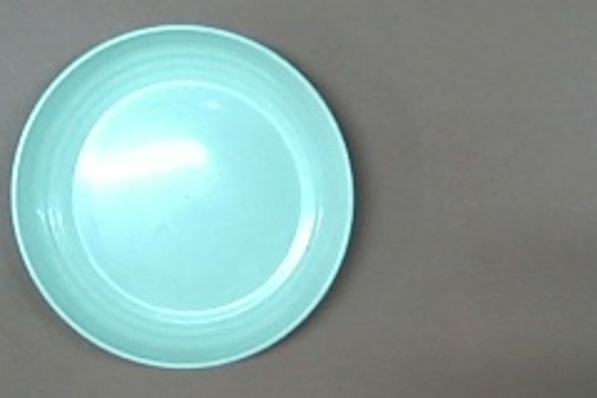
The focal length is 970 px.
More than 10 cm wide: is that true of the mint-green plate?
Yes
